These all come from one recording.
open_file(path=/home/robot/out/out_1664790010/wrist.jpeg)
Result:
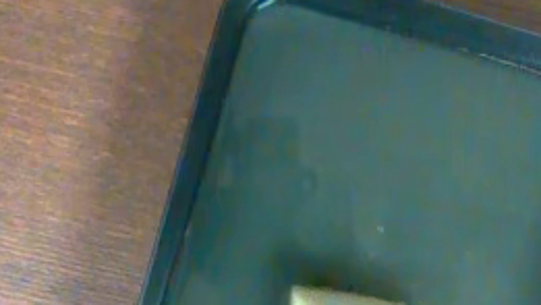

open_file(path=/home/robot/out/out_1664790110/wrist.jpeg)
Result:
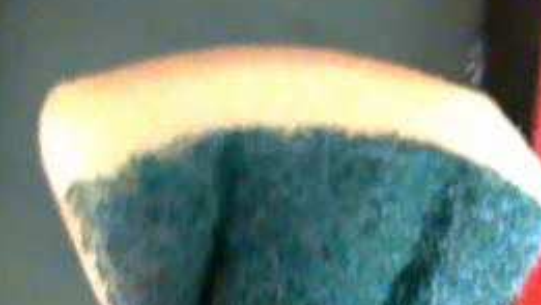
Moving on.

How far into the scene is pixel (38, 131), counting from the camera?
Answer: 0.226 meters
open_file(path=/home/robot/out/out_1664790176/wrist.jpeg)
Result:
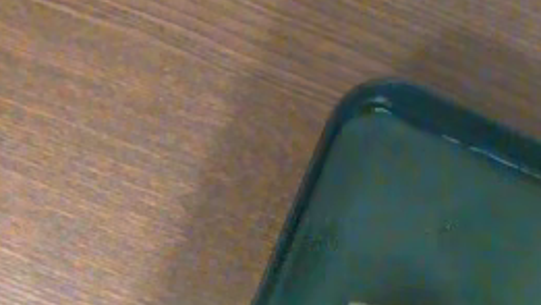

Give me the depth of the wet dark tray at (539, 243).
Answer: 0.290 meters
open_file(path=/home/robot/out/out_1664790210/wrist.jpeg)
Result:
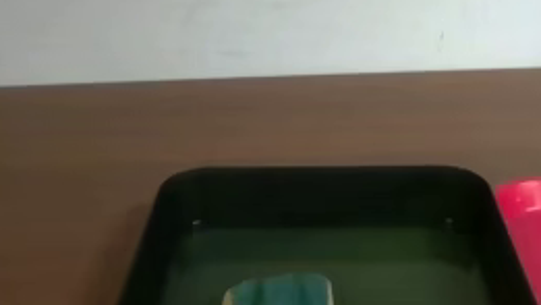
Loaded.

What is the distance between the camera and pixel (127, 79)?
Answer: 0.634 meters
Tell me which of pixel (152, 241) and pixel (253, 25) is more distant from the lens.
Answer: pixel (253, 25)
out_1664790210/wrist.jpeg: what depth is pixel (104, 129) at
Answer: 0.550 meters
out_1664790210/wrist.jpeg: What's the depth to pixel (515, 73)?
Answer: 0.607 meters
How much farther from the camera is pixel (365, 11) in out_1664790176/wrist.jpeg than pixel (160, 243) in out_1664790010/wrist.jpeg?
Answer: 0.041 meters
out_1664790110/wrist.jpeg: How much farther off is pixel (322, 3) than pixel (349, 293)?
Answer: 0.148 meters
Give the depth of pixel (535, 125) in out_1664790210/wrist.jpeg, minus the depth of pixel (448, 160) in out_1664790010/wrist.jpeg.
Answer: 0.229 meters
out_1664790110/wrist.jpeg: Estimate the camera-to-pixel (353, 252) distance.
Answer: 0.074 meters
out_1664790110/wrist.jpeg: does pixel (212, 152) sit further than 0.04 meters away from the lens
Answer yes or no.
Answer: yes
